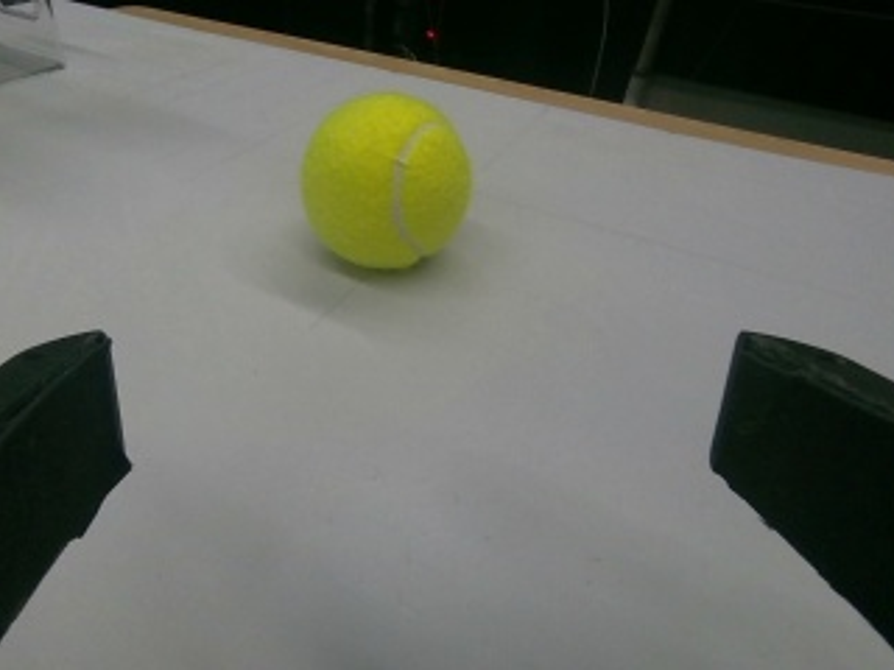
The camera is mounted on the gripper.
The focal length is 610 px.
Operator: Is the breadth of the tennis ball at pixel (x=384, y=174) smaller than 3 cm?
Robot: no
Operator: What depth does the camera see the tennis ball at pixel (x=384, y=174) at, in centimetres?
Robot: about 20.7 cm
